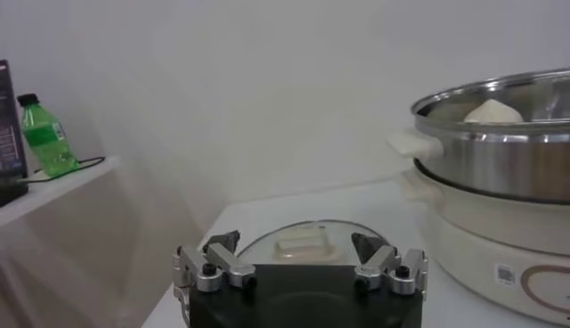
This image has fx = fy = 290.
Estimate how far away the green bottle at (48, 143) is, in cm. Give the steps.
True size ≈ 16.6 cm
Edges: (24, 94), (64, 173)
Size in the image = √((64 - 24)² + (173 - 94)²) = 89 px
Distance from the camera = focal length · true size / size in the image = 290 · 16.6 / 89 = 54.1 cm
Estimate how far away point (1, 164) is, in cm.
63.9
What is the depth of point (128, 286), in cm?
99.0
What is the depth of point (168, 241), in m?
0.890
